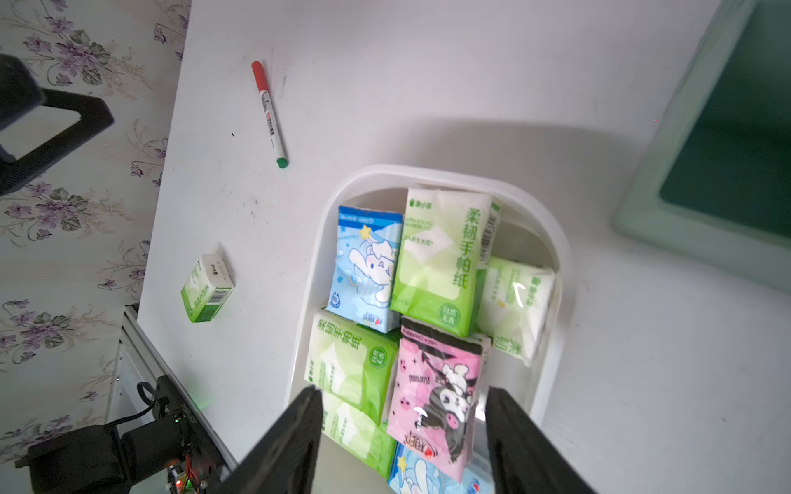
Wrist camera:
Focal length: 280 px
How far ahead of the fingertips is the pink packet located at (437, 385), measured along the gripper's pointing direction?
around 4.3cm
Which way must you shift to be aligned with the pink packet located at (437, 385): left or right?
right
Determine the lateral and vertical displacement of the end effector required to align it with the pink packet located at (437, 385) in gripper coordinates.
2.2cm to the right; 4.6cm down
